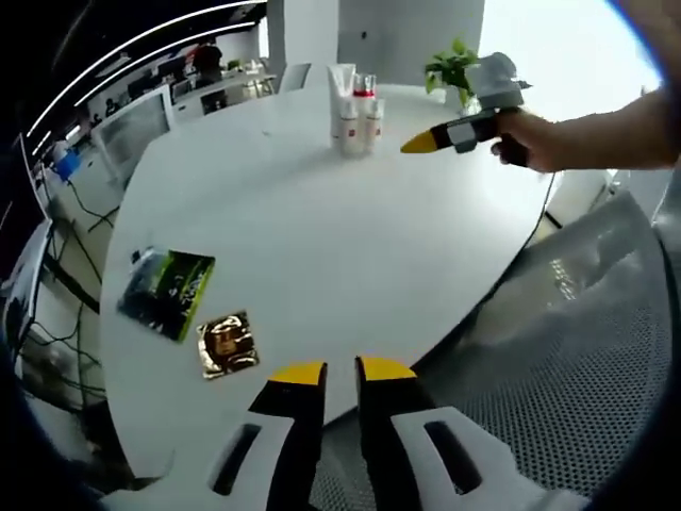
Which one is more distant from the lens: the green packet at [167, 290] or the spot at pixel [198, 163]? That would be the spot at pixel [198, 163].
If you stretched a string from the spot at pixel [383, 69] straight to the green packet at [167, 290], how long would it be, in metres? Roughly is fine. It's about 3.35 metres.
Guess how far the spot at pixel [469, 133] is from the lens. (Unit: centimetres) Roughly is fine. About 21 centimetres.
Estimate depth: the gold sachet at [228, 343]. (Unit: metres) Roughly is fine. Looks like 0.19 metres.
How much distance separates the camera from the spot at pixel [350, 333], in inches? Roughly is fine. It's 8 inches away.
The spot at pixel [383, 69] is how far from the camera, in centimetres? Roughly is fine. About 227 centimetres.
